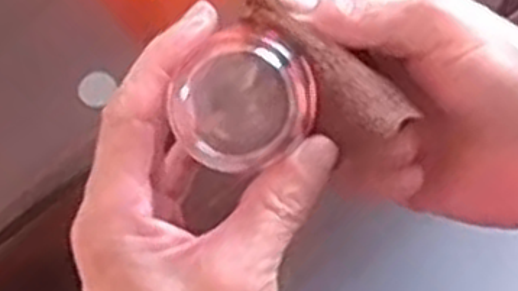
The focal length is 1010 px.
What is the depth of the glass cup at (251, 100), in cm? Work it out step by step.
Edges: (241, 24), (241, 177)
Real span ≈ 5.7 cm
Span in the image = 177 - 24 = 153 px
Distance from the camera = focal length * real span / span in the image = 1010 * 5.7 / 153 = 37.6 cm
